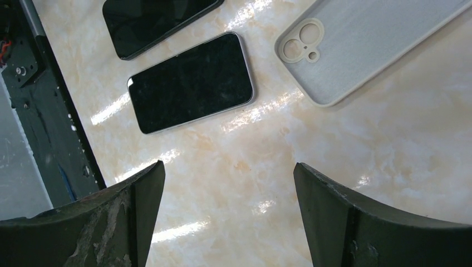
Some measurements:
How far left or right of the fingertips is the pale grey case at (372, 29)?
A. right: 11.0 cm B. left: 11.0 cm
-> A. right: 11.0 cm
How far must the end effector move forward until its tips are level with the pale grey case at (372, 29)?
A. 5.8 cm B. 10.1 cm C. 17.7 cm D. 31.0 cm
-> B. 10.1 cm
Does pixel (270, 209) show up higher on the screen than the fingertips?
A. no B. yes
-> A. no
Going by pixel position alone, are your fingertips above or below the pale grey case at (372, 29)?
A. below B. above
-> A. below
